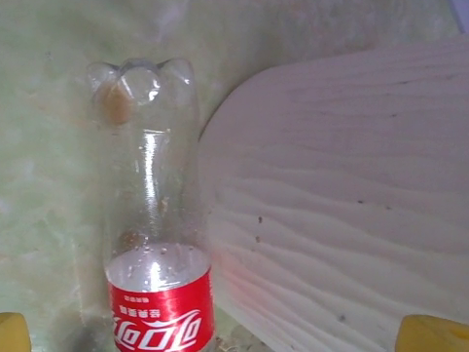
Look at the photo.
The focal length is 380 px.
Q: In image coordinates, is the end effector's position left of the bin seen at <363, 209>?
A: Yes.
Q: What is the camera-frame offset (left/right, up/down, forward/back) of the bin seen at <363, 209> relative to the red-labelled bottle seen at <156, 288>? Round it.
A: Right: 9 cm / up: 4 cm / back: 5 cm.
